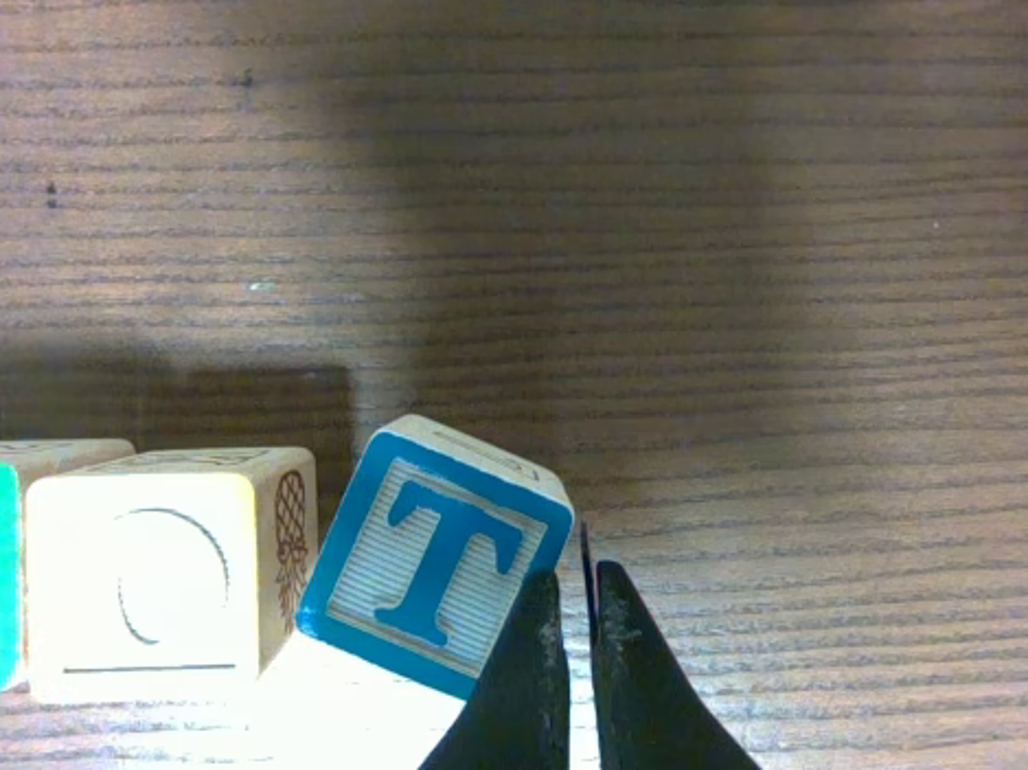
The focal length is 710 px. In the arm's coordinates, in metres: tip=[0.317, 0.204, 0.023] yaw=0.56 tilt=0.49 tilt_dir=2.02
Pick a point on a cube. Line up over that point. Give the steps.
Cube: pixel (169, 531)
Spot straight below the gripper: (550, 576)
Error right in the picture ≈ -0.052 m
Error up in the picture ≈ 0.013 m
Picture right, in the arm's axes = (cos(yaw), sin(yaw)) = (cos(0.56), sin(0.56)) = (0.847, 0.531)
Picture up, in the arm's axes = (-sin(yaw), cos(yaw)) = (-0.531, 0.847)
Move = error right * picture right + error up * picture up = -0.052 * (0.847, 0.531) + 0.013 * (-0.531, 0.847) = (-0.051, -0.017) m
Target = tip + move = (0.317, 0.204) + (-0.051, -0.017) = (0.266, 0.187) m
Distance to move = sqrt((-0.051)^2 + (-0.017)^2) = 0.054 m
Lined up already (within 0.02 m)? 0.054 >= 0.02, so no
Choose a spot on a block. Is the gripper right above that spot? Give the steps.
Block: pixel (452, 518)
Spot straight below the gripper: (550, 576)
Error right in the picture ≈ -0.014 m
Error up in the picture ≈ 0.015 m
Picture right, in the arm's axes = (cos(yaw), sin(yaw)) = (cos(0.56), sin(0.56)) = (0.847, 0.531)
Picture up, in the arm's axes = (-sin(yaw), cos(yaw)) = (-0.531, 0.847)
Move = error right * picture right + error up * picture up = -0.014 * (0.847, 0.531) + 0.015 * (-0.531, 0.847) = (-0.020, 0.005) m
Target = tip + move = (0.317, 0.204) + (-0.020, 0.005) = (0.297, 0.209) m
Distance to move = sqrt((-0.020)^2 + 0.005^2) = 0.021 m
Lined up (within 0.02 m)? 0.021 >= 0.02, so no
